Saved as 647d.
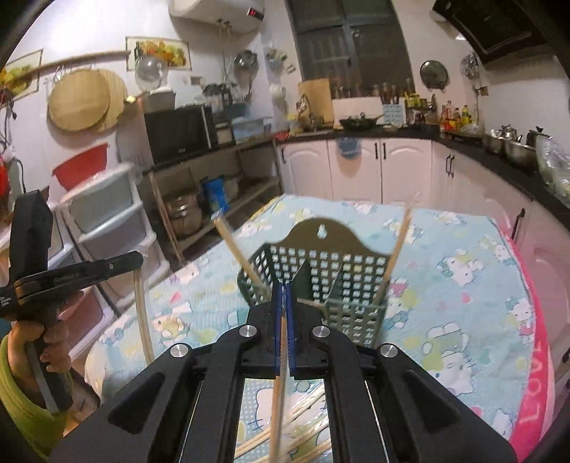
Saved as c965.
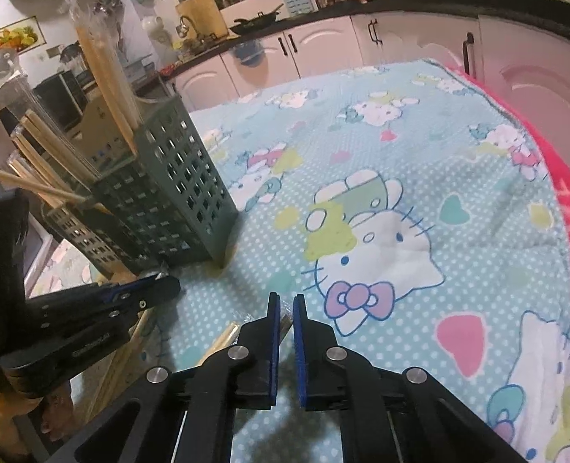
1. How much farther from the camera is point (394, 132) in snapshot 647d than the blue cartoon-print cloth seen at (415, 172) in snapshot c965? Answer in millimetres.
1121 mm
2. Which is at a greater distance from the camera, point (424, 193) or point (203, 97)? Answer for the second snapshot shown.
point (203, 97)
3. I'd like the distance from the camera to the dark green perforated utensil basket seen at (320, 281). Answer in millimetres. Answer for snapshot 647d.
295 mm
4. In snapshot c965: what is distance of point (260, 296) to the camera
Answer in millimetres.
164 mm
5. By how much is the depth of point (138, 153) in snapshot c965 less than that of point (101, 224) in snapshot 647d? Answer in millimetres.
483 mm
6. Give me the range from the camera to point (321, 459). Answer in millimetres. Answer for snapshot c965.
85 mm
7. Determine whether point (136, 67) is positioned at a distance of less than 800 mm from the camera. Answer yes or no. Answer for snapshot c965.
no
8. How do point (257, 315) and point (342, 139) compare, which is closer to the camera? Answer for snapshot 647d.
point (257, 315)
